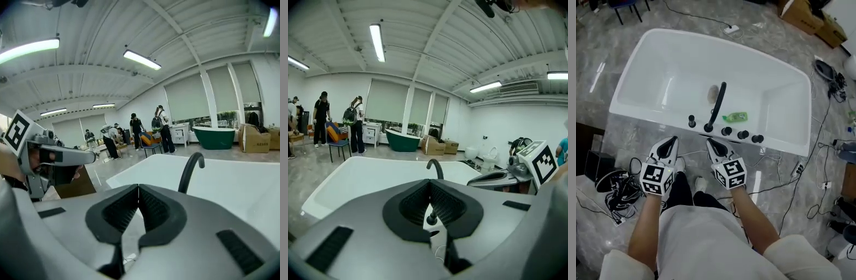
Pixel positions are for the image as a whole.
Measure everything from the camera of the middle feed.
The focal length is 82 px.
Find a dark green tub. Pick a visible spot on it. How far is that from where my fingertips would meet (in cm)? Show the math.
Where the fingertips would meet: pixel (434, 177), depth ~ 11.0 cm
Dark green tub: pixel (401, 140), depth ~ 250.4 cm
Forward = object depth - fingertip depth = 250.4 - 11.0 = 239.4 cm
Right of the fingertips ~ -83.1 cm
Down from the fingertips ~ -4.9 cm
Distance = sqrt(forward**2 + right**2 + down**2) = sqrt(239.4**2 + (-83.1)**2 + (-4.9)**2) = 253.5 cm
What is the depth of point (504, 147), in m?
2.314
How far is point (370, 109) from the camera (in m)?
2.638
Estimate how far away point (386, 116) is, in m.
2.920
